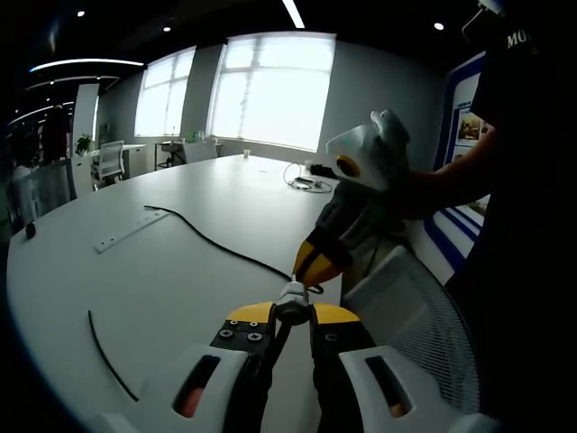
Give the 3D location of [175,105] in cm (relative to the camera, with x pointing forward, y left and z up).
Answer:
(263.5, 220.2, 213.1)

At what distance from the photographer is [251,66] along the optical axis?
2.111 meters

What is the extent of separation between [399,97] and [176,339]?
271.4 cm

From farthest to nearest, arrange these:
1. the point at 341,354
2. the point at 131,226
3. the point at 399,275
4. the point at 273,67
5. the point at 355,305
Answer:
1. the point at 273,67
2. the point at 131,226
3. the point at 355,305
4. the point at 399,275
5. the point at 341,354

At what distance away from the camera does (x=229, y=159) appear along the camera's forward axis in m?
1.724

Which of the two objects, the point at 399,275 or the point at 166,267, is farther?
the point at 166,267

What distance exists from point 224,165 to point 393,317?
1460 mm

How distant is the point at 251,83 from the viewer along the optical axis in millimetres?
2222

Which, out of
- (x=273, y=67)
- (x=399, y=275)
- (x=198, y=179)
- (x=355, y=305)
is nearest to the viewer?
(x=399, y=275)

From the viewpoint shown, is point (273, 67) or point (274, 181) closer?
point (274, 181)

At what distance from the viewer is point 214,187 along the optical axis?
0.877 m

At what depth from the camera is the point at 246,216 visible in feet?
2.135

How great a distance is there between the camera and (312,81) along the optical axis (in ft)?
6.655

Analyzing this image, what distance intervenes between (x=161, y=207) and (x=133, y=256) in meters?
0.295

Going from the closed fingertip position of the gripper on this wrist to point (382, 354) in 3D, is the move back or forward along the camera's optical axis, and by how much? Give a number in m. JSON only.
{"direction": "back", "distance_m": 0.061}

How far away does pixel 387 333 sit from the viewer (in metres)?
0.229

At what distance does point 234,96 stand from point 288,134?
1072mm

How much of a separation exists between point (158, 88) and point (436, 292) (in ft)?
15.804

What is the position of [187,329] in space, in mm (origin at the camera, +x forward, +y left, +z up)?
(236, 169, -178)

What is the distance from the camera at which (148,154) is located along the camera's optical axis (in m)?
3.077

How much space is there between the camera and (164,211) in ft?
1.847

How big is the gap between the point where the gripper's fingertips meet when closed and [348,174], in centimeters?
13.5

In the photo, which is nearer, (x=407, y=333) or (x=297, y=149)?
(x=407, y=333)

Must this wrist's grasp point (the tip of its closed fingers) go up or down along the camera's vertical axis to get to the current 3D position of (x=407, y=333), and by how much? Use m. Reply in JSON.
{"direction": "down", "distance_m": 0.101}

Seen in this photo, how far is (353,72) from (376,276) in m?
2.501

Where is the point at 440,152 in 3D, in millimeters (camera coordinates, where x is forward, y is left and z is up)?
(1615, -1714, 764)

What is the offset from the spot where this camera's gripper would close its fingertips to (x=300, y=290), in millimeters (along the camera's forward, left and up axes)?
(7, -2, 10)
